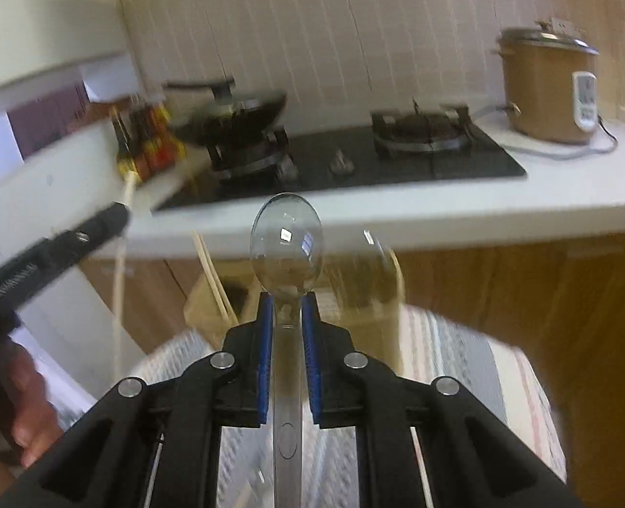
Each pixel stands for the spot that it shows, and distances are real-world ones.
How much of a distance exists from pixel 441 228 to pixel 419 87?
0.608 m

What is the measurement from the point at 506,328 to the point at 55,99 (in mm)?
1807

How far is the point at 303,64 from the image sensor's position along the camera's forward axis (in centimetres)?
76.5

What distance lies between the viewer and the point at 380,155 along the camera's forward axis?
0.534 metres

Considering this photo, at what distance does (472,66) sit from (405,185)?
59.5 cm

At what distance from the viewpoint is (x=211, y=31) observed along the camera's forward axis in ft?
2.386

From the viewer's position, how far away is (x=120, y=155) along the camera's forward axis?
0.749m

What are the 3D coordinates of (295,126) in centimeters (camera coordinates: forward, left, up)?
(89.0, 5.0, 40.5)

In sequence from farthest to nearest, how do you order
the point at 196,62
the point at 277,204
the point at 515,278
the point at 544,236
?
the point at 196,62, the point at 515,278, the point at 544,236, the point at 277,204

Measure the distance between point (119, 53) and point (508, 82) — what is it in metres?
1.243

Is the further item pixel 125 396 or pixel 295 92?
pixel 295 92

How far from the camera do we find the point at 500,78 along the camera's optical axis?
2.130ft

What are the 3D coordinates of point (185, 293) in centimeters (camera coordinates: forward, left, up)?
(59.8, 27.0, -8.8)

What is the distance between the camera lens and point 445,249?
393 millimetres

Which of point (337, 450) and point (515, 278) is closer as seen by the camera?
point (337, 450)

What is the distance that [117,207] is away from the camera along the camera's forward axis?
0.524 feet

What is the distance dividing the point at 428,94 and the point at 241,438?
3.005 feet

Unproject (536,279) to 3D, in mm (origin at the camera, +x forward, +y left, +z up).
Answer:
(392, -371, -50)

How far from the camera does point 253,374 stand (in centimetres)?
8.1

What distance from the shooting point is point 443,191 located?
1.270ft

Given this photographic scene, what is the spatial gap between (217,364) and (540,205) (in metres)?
0.411

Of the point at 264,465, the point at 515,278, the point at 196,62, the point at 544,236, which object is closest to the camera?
the point at 264,465

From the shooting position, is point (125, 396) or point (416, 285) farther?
point (416, 285)
